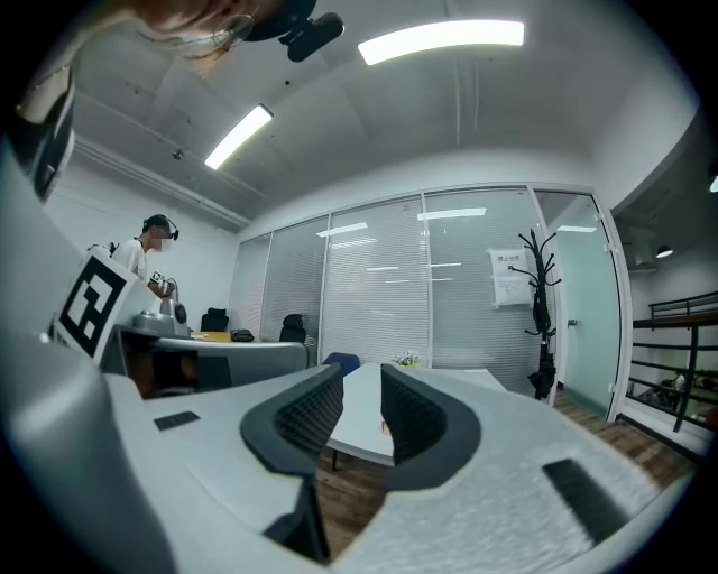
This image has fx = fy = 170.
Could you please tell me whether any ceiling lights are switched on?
Yes, the ceiling lights are switched on.
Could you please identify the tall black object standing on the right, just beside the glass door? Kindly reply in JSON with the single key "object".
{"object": "coat rack"}
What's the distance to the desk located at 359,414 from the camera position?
0.59 m
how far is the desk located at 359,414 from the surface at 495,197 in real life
1.91 m
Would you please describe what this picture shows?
A fisheye view past a gripper's dark, ridged jaws shows an office with a white table, a glass partition with blinds, and a person wearing a headset standing near a desk on the left.
